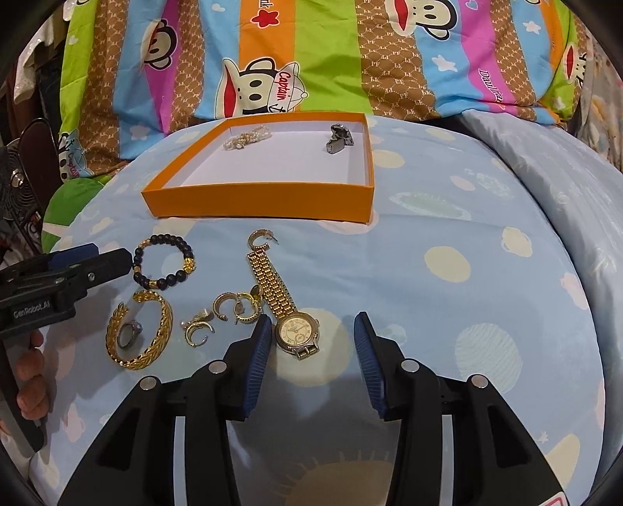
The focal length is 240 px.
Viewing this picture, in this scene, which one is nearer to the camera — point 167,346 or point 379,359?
point 379,359

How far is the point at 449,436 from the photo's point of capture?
7.9 cm

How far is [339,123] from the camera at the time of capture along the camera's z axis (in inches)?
11.54

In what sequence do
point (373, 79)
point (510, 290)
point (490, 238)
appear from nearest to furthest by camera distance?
point (510, 290) → point (490, 238) → point (373, 79)

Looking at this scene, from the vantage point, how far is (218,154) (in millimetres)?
281

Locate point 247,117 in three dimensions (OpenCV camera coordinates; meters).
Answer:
(-0.097, -0.215, 0.303)

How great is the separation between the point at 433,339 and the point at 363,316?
0.045m

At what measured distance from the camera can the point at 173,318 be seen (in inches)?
5.23

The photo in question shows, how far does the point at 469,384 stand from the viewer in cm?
6.2

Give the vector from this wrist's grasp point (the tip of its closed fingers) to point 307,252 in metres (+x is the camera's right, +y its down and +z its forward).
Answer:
(-0.005, -0.043, 0.031)

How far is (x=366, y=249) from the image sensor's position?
15.8 centimetres

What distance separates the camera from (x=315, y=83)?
1.382 ft

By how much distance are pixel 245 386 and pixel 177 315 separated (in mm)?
93

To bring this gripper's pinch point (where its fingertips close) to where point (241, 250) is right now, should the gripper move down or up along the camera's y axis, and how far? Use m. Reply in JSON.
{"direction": "up", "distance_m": 0.045}

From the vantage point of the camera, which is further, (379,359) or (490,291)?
(490,291)

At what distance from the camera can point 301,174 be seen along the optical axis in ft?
0.744

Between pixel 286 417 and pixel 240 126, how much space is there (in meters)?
0.366

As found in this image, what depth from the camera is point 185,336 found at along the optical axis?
0.123m

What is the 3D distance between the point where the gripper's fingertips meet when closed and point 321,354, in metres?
0.017

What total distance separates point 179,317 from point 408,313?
0.138 m

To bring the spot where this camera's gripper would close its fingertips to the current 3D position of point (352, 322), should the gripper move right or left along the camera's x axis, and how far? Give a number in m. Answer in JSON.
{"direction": "right", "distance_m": 0.020}

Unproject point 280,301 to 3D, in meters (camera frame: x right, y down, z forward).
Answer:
(-0.018, 0.022, 0.135)

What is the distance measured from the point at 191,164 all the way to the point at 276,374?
0.256m

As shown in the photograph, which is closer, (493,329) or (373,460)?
(373,460)

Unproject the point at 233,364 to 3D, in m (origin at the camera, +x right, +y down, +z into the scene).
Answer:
(-0.028, 0.036, 0.077)

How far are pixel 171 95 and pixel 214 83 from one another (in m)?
0.161

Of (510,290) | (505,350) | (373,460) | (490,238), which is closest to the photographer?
(373,460)
